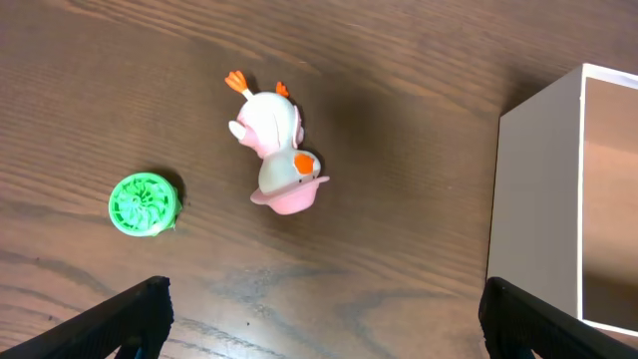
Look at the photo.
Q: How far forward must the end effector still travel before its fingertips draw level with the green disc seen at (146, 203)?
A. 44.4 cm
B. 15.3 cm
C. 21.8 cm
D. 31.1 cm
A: B.
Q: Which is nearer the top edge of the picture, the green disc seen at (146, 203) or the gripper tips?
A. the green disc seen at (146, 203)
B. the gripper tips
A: A.
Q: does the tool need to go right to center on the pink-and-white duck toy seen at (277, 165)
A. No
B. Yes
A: A.
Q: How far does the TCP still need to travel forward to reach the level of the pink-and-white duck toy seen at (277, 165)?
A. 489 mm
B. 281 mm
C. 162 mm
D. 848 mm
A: C.
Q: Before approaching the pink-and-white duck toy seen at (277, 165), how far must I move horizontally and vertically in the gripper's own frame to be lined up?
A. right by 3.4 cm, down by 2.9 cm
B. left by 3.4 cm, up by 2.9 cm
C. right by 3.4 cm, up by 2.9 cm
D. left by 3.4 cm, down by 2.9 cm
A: D.
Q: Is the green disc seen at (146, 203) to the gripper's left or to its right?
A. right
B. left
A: B.
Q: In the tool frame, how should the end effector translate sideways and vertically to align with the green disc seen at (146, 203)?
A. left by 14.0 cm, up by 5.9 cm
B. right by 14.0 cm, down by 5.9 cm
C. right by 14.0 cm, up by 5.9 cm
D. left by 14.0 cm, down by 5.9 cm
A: D.
